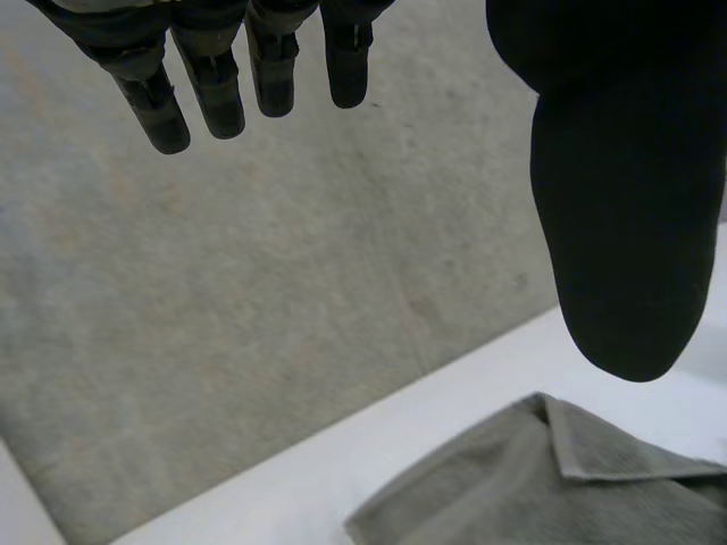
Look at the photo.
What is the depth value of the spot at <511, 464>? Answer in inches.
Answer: 16.4
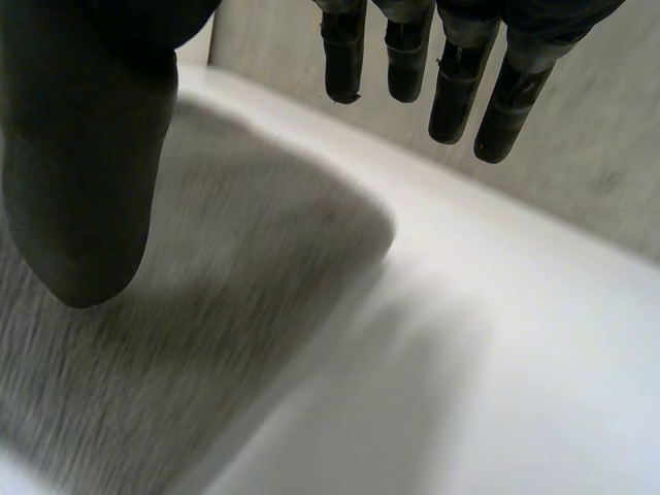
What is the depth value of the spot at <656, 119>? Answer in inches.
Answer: 18.6
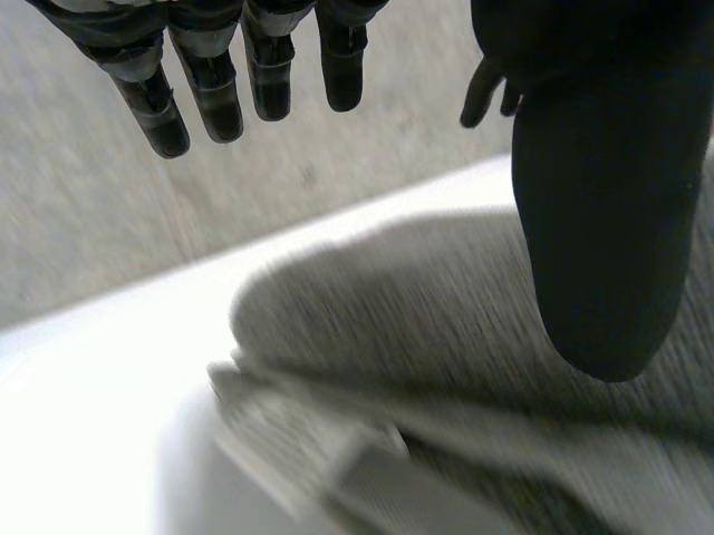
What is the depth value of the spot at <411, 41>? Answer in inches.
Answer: 29.6
